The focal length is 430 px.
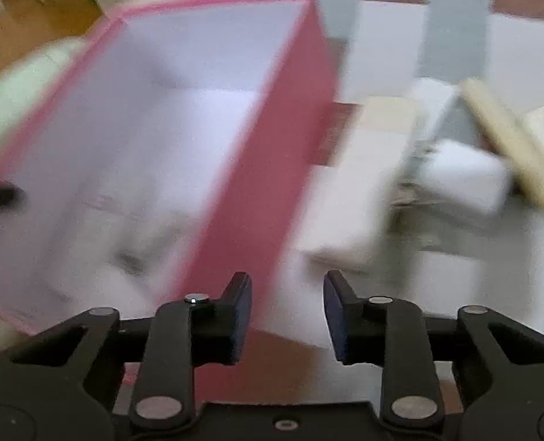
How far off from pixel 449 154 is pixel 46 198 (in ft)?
1.022

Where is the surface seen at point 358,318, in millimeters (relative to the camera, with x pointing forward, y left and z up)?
(97, -20, -23)

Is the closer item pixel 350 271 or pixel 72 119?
pixel 350 271

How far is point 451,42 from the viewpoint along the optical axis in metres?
0.354

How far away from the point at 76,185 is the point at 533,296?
36.2 cm

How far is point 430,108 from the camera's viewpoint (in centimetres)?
32.5

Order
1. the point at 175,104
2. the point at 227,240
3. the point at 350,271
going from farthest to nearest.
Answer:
the point at 175,104, the point at 350,271, the point at 227,240

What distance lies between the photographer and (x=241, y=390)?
0.255 metres

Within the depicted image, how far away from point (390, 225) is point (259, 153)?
0.107 m

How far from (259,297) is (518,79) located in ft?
0.925

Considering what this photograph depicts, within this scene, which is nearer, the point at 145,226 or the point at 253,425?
the point at 253,425

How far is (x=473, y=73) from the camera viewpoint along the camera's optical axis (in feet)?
1.098

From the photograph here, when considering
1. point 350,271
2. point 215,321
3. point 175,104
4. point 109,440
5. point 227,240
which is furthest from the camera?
point 175,104

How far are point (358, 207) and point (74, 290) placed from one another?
0.226 meters

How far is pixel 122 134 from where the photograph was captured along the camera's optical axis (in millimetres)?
397

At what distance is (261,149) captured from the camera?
23.7cm

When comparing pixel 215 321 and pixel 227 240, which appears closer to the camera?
pixel 215 321

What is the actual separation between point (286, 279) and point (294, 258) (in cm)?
1.7

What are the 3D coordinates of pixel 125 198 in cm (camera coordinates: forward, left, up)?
(35.6, 12.5, 1.8)

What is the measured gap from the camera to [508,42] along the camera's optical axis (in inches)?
13.16

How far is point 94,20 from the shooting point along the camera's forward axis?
69.6 centimetres

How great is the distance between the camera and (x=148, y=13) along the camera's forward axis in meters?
0.350

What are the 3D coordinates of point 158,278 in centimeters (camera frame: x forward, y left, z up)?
(30.1, 8.1, -4.2)
